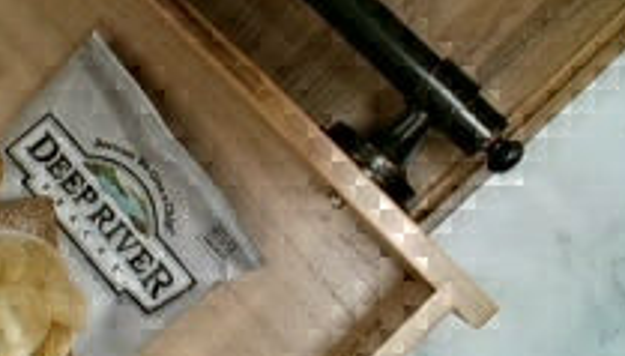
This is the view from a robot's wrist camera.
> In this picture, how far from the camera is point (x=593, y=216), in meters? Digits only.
0.464
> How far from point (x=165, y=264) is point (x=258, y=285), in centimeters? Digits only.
5.3
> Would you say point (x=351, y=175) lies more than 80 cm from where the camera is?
no
